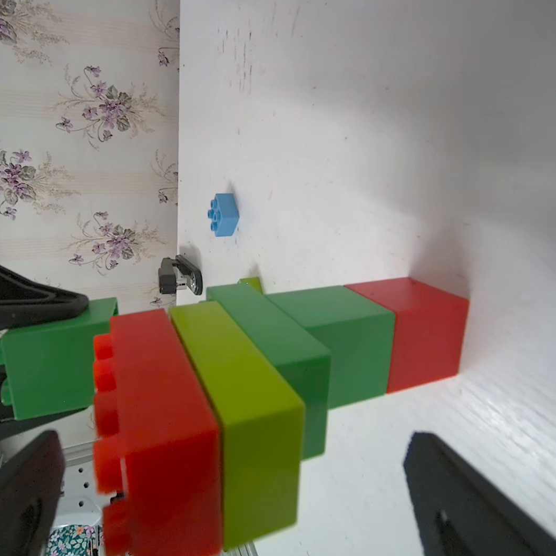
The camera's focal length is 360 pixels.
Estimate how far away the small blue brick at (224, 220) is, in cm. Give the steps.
Real size ≈ 4.3 cm
Edges: (217, 194), (228, 235)
Size in pixels = √((228 - 217)² + (235 - 194)²) = 42 px
Distance from the camera = focal length × real size / size in pixels = 360 × 4.3 / 42 = 36.9 cm
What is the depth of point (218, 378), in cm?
8.8
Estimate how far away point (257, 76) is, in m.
0.309
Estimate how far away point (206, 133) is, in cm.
45.5
